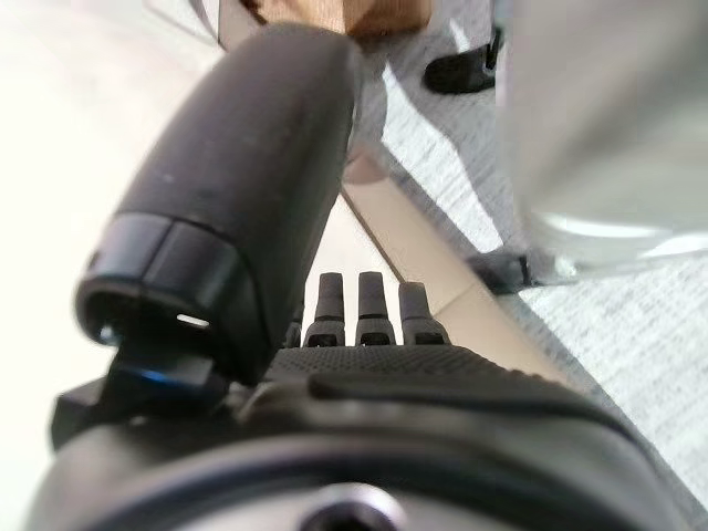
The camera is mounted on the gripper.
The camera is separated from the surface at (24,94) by 15.7 inches.
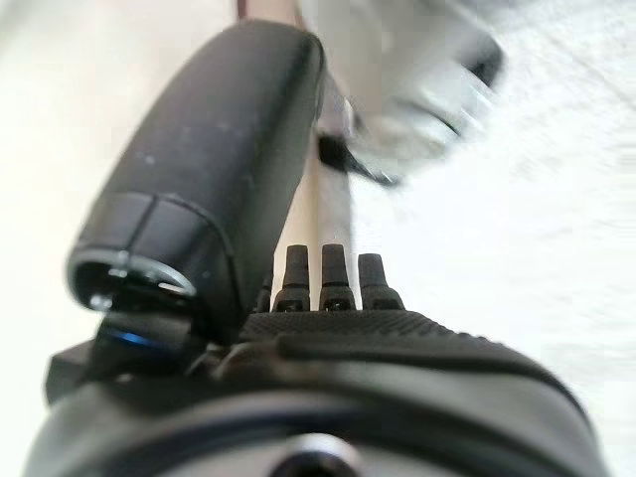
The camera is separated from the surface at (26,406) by 11.8 inches.
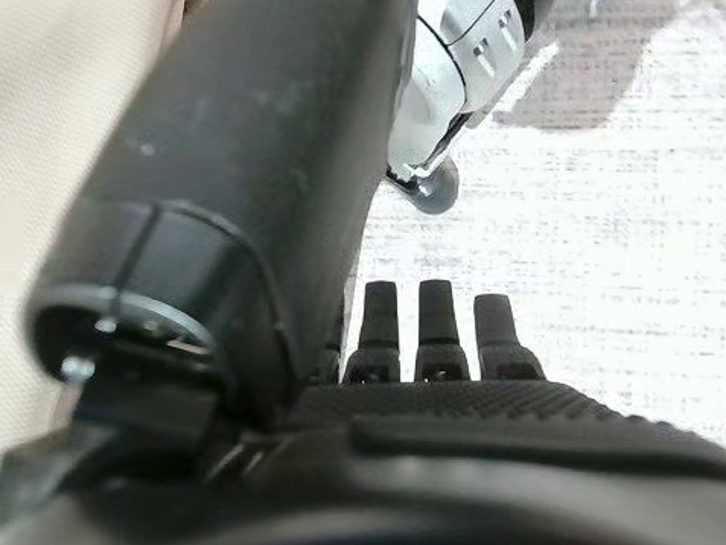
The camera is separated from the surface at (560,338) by 21.2 inches.
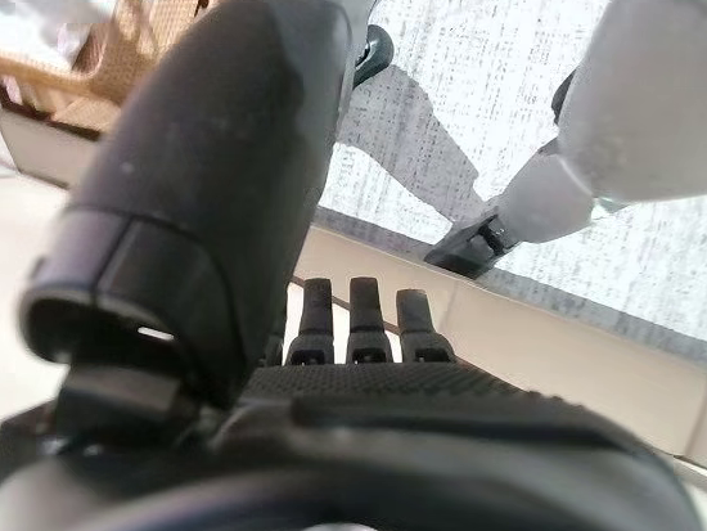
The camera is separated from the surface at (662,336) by 22.3 inches.
